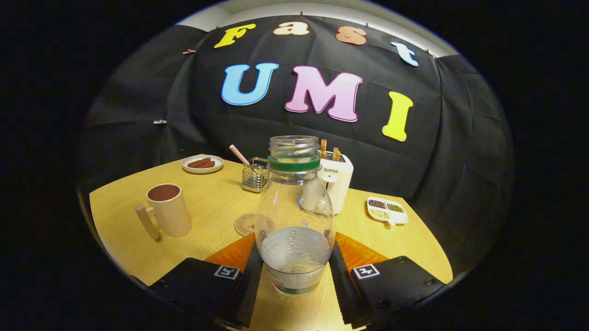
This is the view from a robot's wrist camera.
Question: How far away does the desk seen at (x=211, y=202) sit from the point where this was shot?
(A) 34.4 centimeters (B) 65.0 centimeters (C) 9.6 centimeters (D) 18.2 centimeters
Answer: A

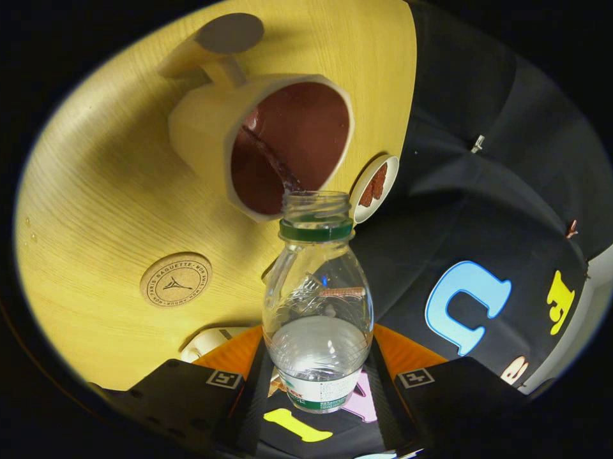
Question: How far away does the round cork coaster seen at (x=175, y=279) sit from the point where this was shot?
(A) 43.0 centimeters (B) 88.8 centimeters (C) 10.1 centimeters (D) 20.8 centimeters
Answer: D

